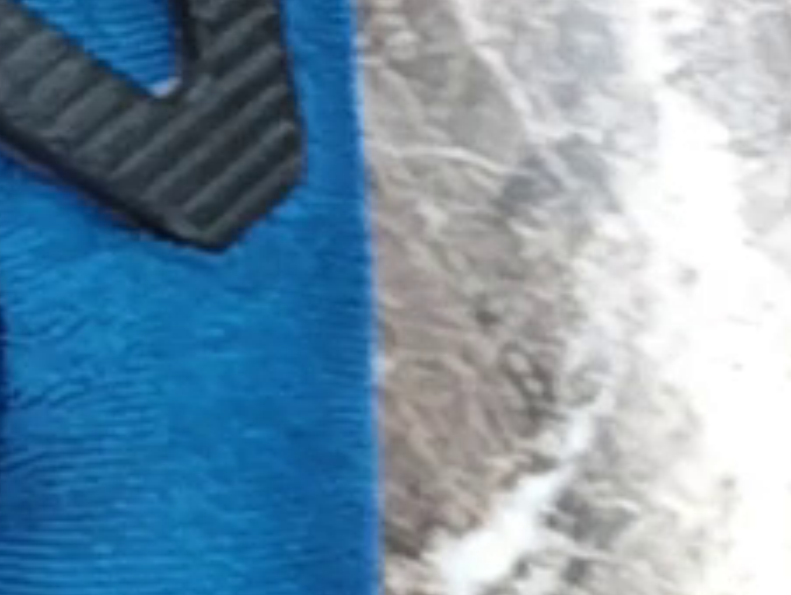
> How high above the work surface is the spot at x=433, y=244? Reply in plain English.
Relative to the work surface, the height of the spot at x=433, y=244 is 0.0 cm.
